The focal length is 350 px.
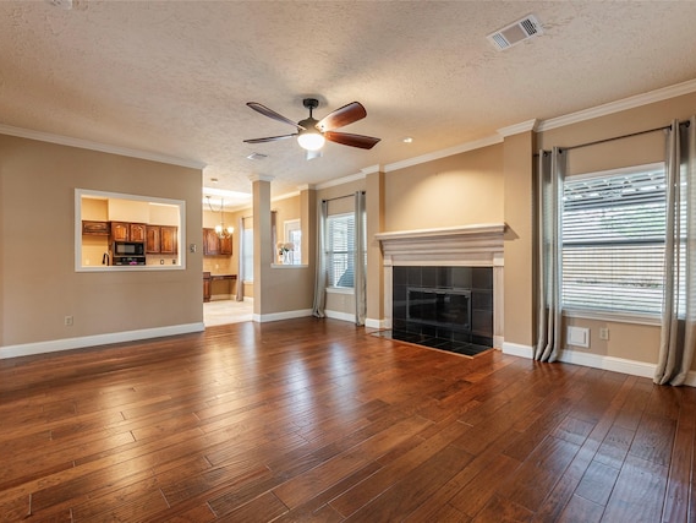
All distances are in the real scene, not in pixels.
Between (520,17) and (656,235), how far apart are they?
8.54 feet

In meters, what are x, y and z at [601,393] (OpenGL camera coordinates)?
(2.23, -1.17, -3.17)

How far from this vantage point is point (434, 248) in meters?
5.38

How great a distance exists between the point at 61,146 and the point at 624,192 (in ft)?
22.3

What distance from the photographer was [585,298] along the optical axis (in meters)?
4.01

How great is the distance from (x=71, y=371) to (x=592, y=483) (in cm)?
463

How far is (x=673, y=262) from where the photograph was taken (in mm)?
3353

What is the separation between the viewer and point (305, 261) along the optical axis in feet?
25.2

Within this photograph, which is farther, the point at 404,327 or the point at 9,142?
the point at 404,327

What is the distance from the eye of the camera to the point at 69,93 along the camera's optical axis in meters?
3.33

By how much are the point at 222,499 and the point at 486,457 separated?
4.98 ft

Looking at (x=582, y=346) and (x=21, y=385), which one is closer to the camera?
(x=21, y=385)

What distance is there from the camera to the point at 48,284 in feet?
14.7

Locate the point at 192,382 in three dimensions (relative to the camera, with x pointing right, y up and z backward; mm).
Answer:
(-1515, -1178, -3367)

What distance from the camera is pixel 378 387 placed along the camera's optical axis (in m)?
3.27

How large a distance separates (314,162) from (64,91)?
11.0 ft

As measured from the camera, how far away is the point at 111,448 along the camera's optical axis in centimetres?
218

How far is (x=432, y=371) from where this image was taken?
12.3 ft

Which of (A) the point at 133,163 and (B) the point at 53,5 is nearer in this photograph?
(B) the point at 53,5

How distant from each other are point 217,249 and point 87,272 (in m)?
5.87

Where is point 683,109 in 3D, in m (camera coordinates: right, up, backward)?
(3.18, 1.44, -3.43)

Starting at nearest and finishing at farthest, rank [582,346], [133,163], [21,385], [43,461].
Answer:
1. [43,461]
2. [21,385]
3. [582,346]
4. [133,163]

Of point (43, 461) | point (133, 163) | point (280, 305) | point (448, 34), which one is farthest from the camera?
point (280, 305)
